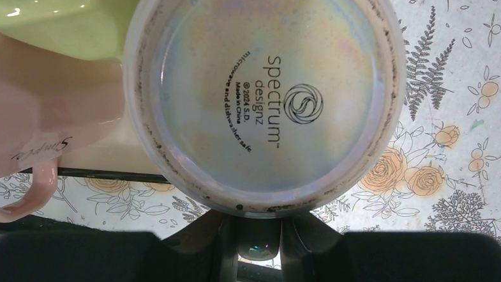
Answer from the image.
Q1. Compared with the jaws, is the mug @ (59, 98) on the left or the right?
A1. The answer is left.

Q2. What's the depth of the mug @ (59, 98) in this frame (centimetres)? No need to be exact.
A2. The mug @ (59, 98) sits about 12 centimetres away.

